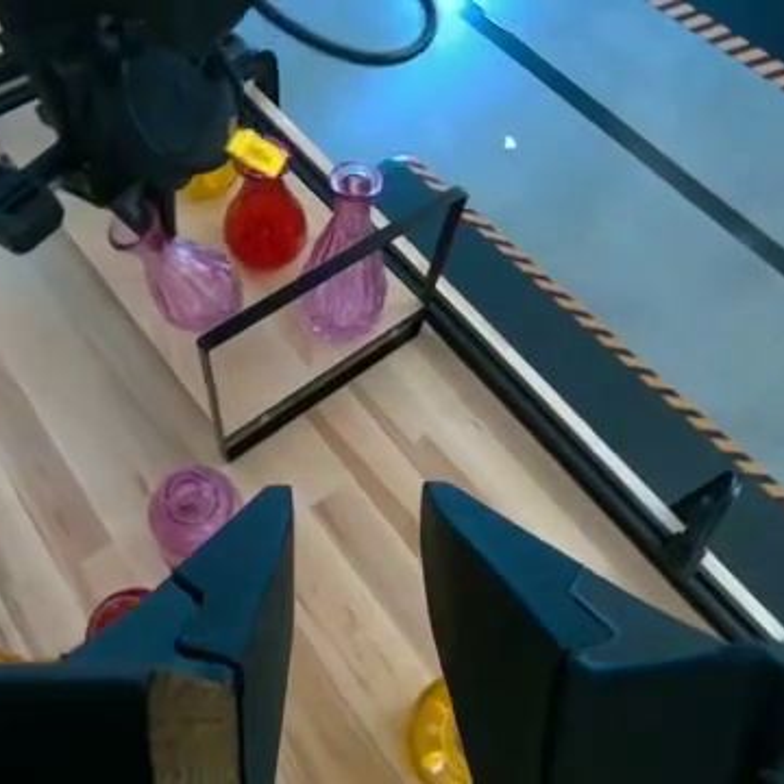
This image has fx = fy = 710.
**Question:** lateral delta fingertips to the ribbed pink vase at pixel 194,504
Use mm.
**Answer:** 72 left

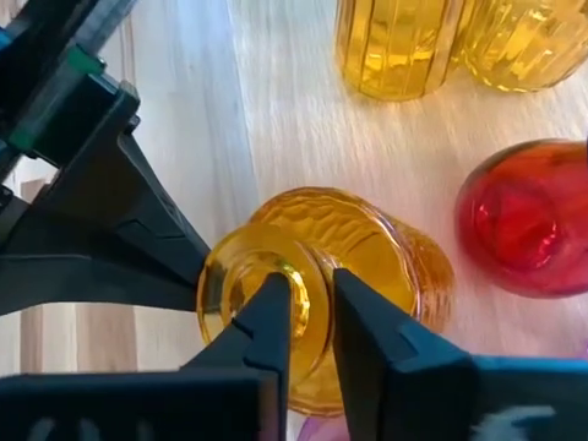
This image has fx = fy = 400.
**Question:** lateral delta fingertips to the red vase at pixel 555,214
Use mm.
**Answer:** 94 right

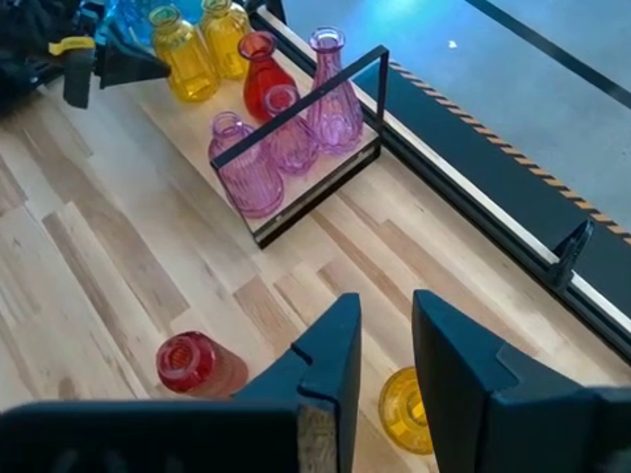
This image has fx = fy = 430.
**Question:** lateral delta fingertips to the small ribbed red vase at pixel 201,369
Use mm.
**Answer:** 130 left

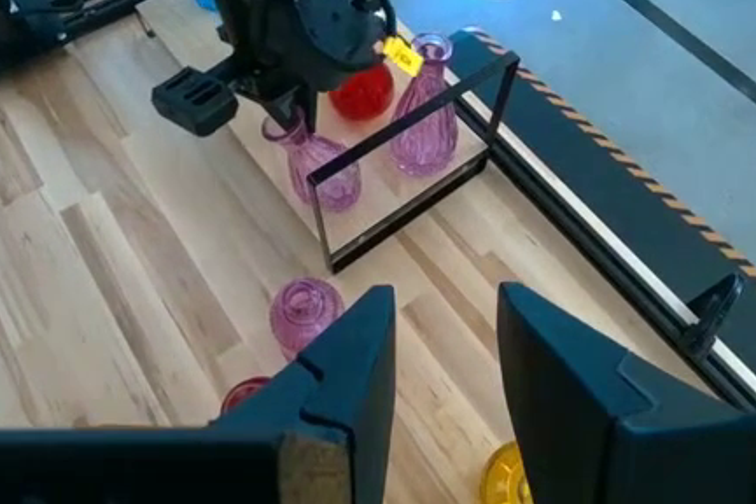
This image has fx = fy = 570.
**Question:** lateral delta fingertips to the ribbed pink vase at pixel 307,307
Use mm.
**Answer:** 78 left

